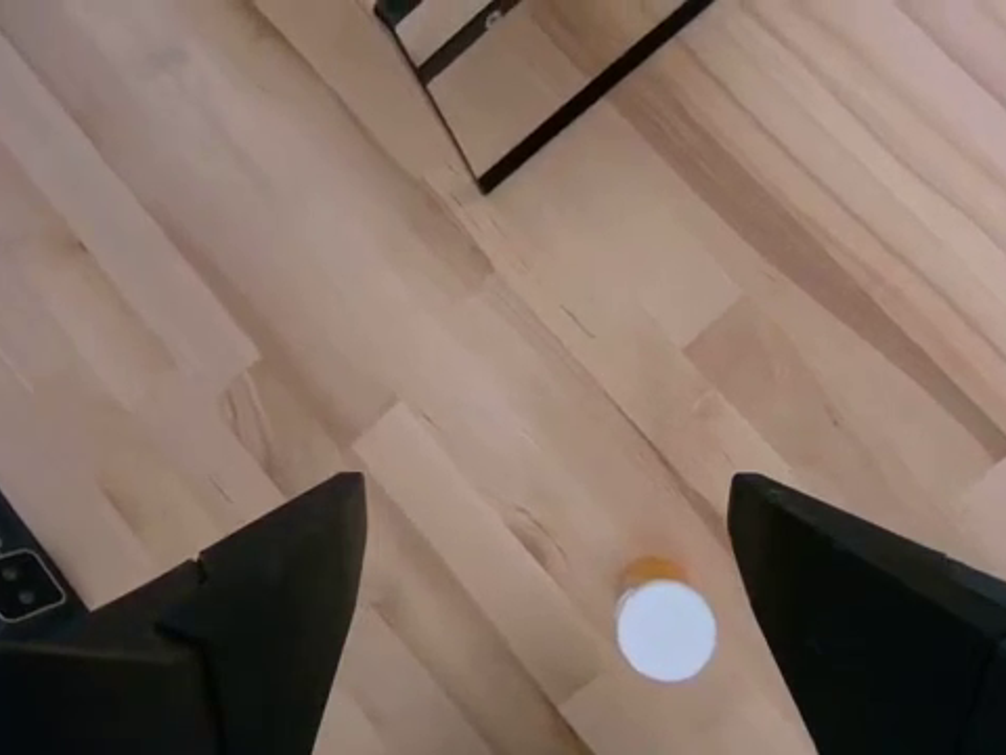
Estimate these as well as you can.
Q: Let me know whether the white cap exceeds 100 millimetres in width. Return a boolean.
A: false
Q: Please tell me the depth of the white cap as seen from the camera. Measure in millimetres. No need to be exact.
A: 310 millimetres
